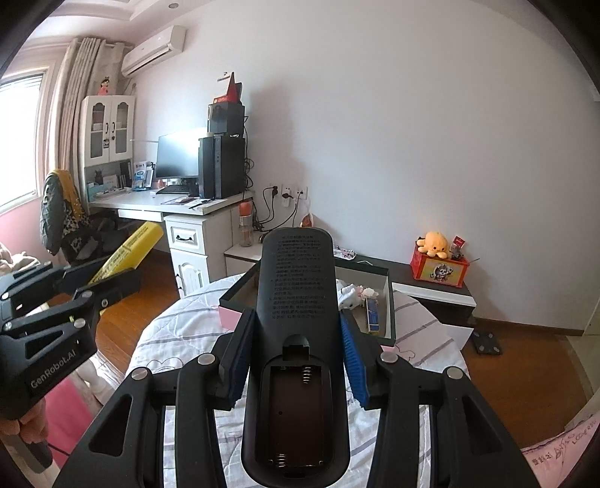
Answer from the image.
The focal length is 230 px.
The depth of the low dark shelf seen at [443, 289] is 1.068 m.
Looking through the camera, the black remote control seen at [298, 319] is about 0.104 m away.
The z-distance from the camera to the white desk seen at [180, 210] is 1.071 m.
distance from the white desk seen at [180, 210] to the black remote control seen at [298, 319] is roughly 1.164 m
